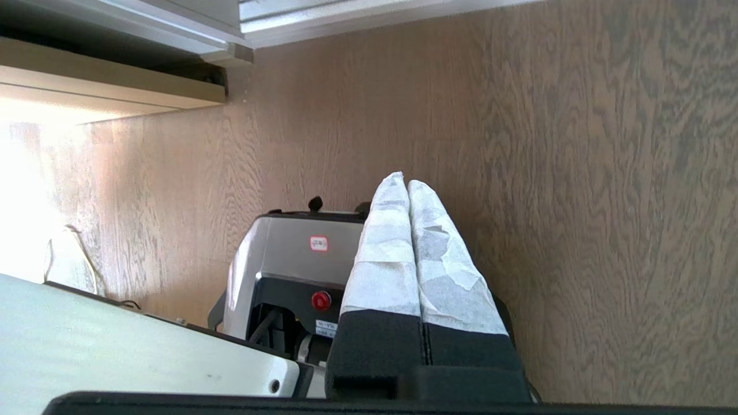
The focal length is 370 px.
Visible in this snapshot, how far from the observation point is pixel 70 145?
1.328 metres

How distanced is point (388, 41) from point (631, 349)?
2.249ft

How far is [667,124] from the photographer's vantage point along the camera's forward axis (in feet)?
1.754

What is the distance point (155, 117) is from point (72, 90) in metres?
0.363

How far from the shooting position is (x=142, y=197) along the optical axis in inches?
45.78

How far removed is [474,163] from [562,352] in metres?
0.365

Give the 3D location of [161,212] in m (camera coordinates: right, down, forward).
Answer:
(-0.647, 0.012, 1.127)

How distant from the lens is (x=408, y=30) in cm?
69.9

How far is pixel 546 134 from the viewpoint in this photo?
2.004 feet

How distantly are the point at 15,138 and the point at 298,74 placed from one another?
149.7 cm

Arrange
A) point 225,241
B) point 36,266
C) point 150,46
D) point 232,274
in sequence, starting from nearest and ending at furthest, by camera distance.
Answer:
point 232,274 → point 150,46 → point 225,241 → point 36,266

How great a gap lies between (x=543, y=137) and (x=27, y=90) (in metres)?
0.963

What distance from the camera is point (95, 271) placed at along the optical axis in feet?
4.508

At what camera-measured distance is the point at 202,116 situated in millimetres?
990

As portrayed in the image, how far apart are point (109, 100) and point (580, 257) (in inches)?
39.79

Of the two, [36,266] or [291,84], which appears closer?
[291,84]

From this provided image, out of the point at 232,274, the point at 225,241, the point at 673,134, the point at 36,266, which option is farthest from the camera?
the point at 36,266

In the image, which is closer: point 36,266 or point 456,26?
point 456,26

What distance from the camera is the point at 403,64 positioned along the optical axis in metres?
0.711

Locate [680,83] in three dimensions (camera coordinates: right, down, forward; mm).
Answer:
(436, -178, 521)

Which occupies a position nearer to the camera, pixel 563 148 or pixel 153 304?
pixel 563 148

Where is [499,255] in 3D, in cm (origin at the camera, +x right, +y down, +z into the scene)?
(22.9, 8.3, 67.2)

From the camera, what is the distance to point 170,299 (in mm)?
1173
